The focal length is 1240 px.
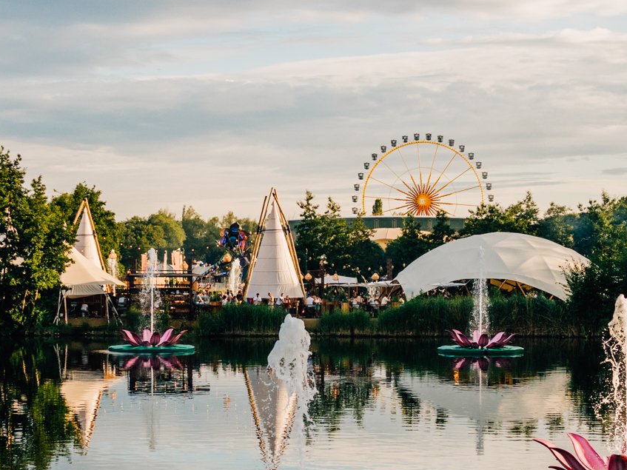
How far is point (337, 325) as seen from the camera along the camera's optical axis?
4374 centimetres

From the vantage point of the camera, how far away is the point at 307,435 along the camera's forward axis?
58.5 ft

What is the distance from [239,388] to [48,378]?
5.20 m

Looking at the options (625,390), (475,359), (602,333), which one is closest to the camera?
(625,390)

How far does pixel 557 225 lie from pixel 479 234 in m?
16.5

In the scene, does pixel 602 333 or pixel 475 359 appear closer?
pixel 475 359

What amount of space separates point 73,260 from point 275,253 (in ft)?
25.7

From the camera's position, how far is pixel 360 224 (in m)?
69.5

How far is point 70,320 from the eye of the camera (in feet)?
149

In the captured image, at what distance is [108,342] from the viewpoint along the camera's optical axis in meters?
42.0

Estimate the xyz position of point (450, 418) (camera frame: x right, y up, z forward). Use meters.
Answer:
(2.18, -2.93, 19.65)

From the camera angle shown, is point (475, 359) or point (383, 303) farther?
point (383, 303)

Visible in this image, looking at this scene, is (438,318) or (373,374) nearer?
(373,374)

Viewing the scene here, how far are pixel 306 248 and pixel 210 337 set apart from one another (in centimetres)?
2261

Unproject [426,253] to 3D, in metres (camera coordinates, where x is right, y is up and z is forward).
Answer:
(5.01, -0.84, 55.18)

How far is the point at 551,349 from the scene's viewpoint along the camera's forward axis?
38191mm

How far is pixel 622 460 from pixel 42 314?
1341 inches

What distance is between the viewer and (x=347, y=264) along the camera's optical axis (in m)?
68.3

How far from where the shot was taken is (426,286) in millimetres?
50676

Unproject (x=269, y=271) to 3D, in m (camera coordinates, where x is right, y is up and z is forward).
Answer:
(-1.69, -1.42, 47.99)

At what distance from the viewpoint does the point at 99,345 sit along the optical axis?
4090 cm

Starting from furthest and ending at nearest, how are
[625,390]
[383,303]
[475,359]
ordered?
[383,303], [475,359], [625,390]

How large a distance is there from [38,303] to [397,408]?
2564cm
